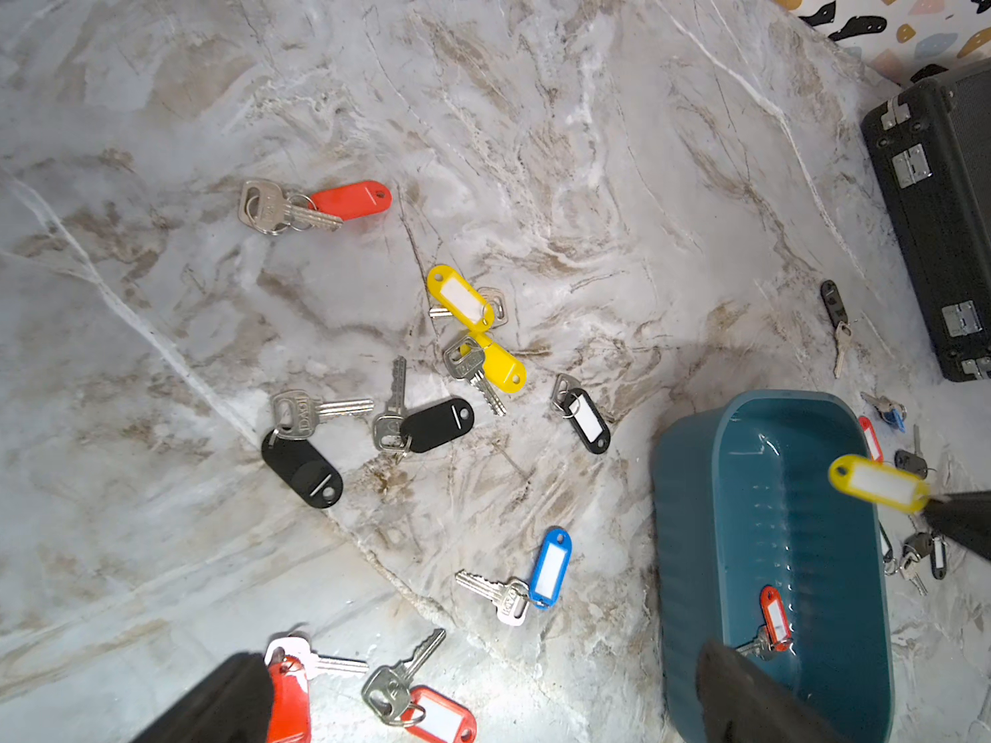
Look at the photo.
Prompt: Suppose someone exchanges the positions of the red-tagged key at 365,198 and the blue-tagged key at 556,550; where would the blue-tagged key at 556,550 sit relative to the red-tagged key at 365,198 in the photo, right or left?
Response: left

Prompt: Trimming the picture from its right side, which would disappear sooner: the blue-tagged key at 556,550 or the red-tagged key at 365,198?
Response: the blue-tagged key

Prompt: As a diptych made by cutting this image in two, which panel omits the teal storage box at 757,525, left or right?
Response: left

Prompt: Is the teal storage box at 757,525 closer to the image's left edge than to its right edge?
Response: no

